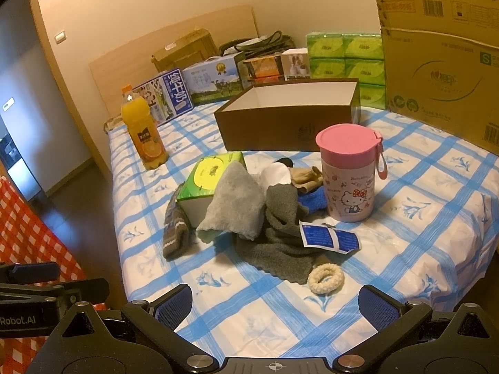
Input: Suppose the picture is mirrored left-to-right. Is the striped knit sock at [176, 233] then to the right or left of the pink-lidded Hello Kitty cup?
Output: Right.
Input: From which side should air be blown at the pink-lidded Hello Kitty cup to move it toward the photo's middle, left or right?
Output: Right.
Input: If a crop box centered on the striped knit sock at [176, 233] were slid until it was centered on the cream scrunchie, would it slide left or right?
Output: Right.
